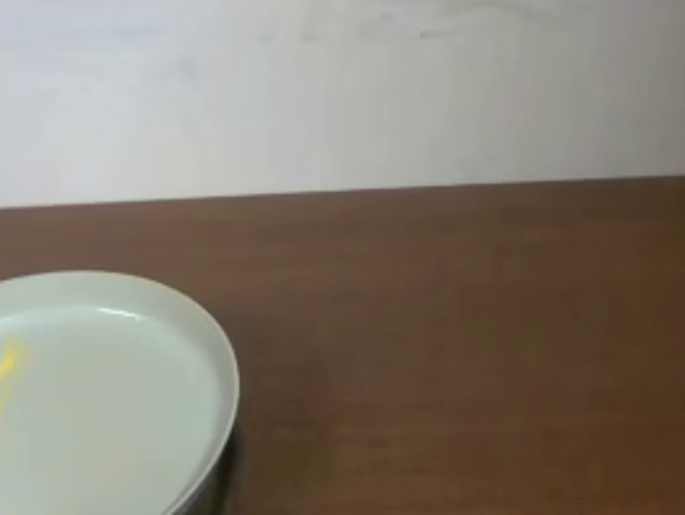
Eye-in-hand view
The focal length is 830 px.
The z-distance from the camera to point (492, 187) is 0.634 meters.
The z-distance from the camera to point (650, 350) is 0.432 meters.
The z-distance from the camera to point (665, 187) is 0.624 meters.
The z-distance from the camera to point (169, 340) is 0.404 meters.
